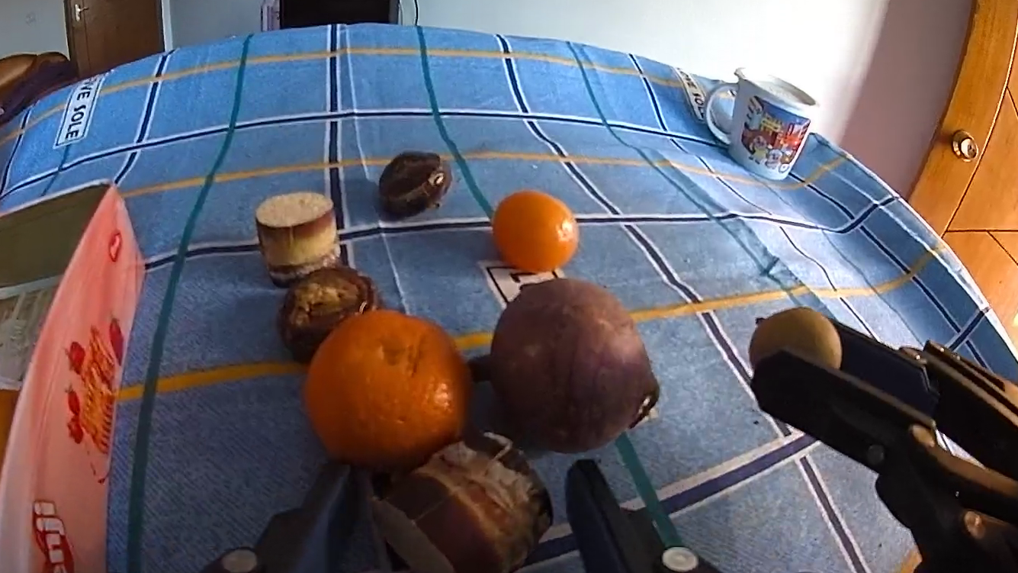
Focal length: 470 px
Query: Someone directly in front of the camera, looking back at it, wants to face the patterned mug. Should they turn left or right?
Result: left
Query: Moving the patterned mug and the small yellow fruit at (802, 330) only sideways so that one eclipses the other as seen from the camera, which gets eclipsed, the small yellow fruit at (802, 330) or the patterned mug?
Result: the patterned mug
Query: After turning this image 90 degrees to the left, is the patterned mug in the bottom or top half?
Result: top
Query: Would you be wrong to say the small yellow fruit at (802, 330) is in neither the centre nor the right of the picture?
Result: yes
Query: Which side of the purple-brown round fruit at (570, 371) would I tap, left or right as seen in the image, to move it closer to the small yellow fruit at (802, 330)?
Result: left
